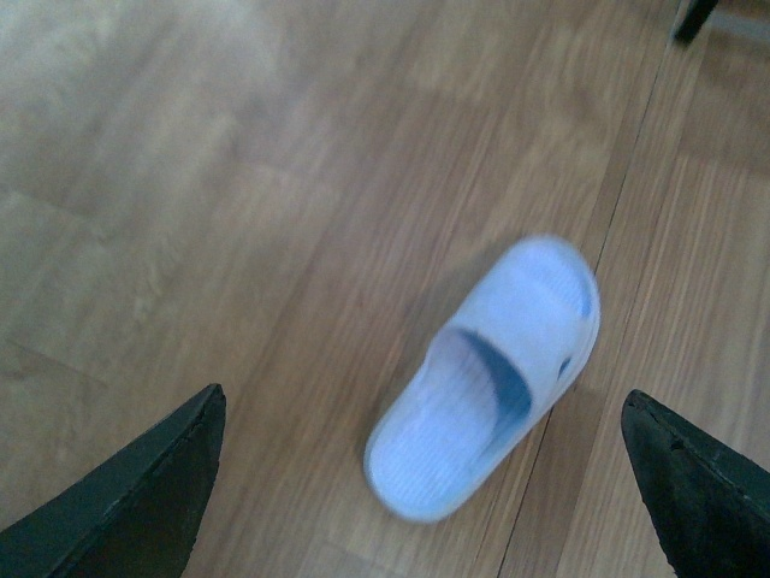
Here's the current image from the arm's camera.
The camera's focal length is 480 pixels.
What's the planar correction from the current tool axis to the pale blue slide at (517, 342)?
It's 88 millimeters to the right and 135 millimeters down.

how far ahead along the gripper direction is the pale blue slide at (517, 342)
Still 209 millimeters.

